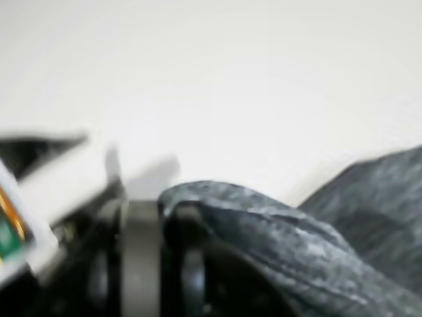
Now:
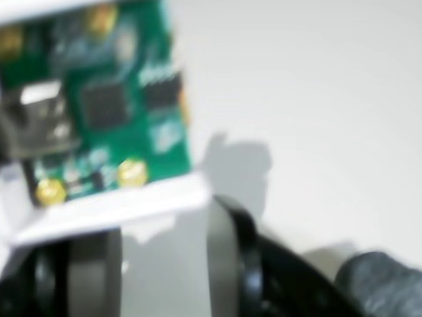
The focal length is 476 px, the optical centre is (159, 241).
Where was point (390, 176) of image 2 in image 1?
[139, 49]
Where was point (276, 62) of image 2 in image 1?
out of view
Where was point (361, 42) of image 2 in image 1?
out of view
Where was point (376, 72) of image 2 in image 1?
out of view
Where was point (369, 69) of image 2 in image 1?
out of view
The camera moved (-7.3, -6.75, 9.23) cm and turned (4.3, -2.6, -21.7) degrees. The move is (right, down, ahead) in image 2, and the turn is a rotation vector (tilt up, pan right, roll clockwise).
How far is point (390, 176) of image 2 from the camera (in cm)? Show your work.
Match in image 1: (139, 49)
Lens distortion: small
Corrected for the turn = (139, 49) rotated by (-4.3, 2.6, 21.7) degrees = (224, 98)
Disparity in x = 224 − 390 = -166 px
Pixels from centre = 224 − 159 = 65 px
Depth = (focal length × move right − pixels from centre × move ahead) ÷ disparity = (476 × (-7.3) − 65 × 9.23) ÷ (-166) = (-3474.8 − 599.95) ÷ (-166) = -4074.75 ÷ (-166) = 24.5 cm
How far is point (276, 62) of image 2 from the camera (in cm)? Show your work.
Match in image 1: out of view, so can't triangulate
Depth ≈ 31.5 cm
